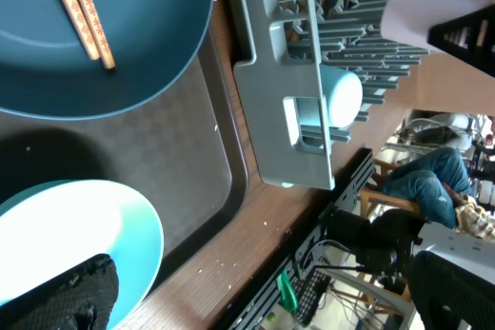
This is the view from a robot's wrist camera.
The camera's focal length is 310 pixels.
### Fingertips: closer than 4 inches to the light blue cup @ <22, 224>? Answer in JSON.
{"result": false}

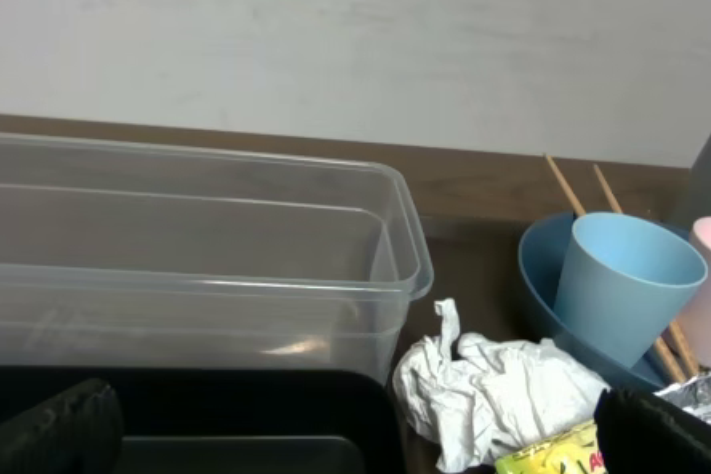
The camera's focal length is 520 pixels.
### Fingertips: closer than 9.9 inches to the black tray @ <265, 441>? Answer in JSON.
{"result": true}

